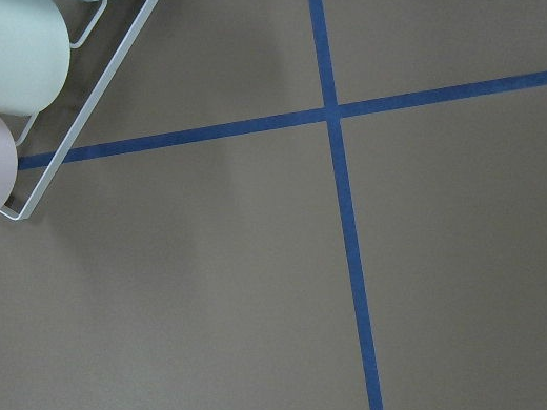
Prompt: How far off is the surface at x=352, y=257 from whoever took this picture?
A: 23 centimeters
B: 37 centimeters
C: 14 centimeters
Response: B: 37 centimeters

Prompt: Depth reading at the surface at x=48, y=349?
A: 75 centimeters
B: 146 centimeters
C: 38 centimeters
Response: C: 38 centimeters

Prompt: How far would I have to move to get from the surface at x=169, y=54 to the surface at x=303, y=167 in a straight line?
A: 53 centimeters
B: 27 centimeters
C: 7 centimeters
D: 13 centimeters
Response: D: 13 centimeters

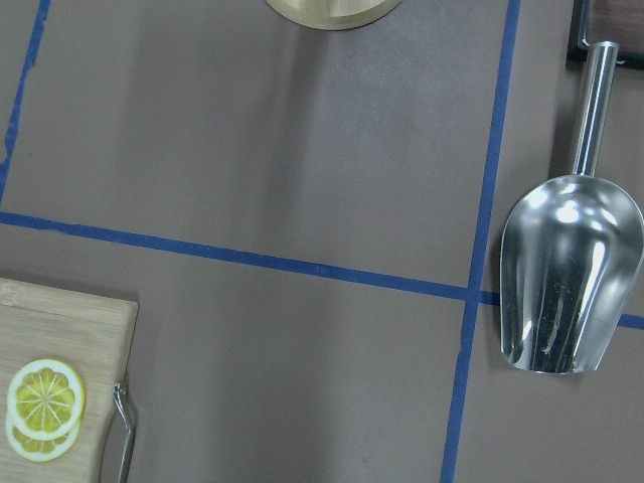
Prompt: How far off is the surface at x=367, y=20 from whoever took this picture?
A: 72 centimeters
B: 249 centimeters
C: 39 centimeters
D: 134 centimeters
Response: C: 39 centimeters

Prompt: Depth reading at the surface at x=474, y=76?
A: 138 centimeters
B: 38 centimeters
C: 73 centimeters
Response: B: 38 centimeters

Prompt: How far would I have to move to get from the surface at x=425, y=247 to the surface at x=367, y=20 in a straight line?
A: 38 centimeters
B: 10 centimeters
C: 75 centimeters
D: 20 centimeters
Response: D: 20 centimeters

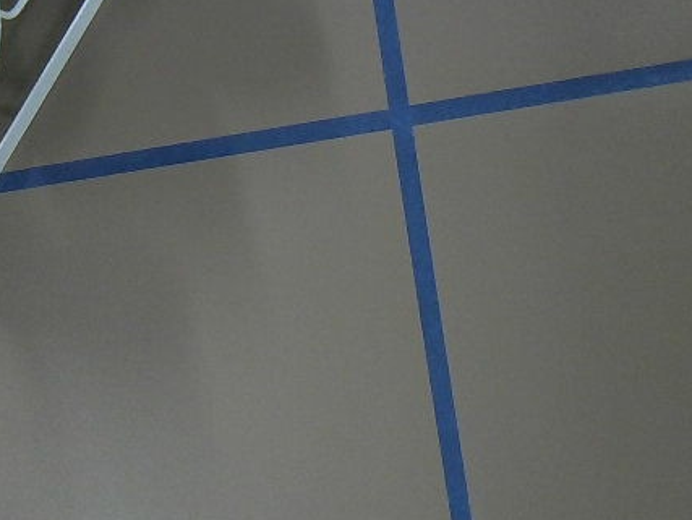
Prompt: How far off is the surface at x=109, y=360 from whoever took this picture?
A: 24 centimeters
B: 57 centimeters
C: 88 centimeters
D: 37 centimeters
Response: D: 37 centimeters

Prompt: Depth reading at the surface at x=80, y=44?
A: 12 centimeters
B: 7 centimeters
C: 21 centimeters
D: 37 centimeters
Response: D: 37 centimeters

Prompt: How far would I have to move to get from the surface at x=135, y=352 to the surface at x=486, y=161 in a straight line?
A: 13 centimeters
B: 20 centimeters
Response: B: 20 centimeters

